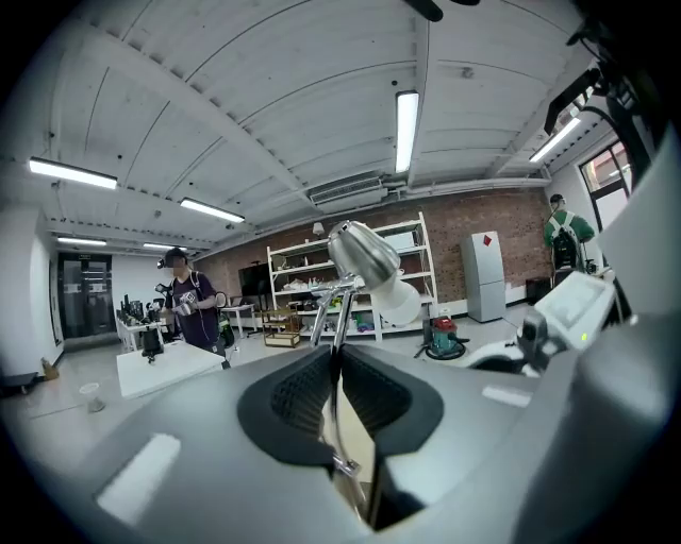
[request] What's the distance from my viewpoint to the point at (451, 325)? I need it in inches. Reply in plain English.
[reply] Measured from the camera, the point at (451, 325) is 65.1 inches away.
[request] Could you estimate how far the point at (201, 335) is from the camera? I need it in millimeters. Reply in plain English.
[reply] Seen from the camera, the point at (201, 335) lies at a depth of 1196 millimeters.
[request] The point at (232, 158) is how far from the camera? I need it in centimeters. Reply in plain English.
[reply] The camera sees the point at (232, 158) at a depth of 171.7 centimeters.
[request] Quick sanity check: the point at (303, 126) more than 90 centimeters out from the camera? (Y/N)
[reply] Y.
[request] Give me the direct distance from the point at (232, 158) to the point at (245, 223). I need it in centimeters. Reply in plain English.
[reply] The point at (245, 223) lies at a distance from the point at (232, 158) of about 253.7 centimeters.
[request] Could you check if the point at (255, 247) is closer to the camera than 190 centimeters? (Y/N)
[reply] N.
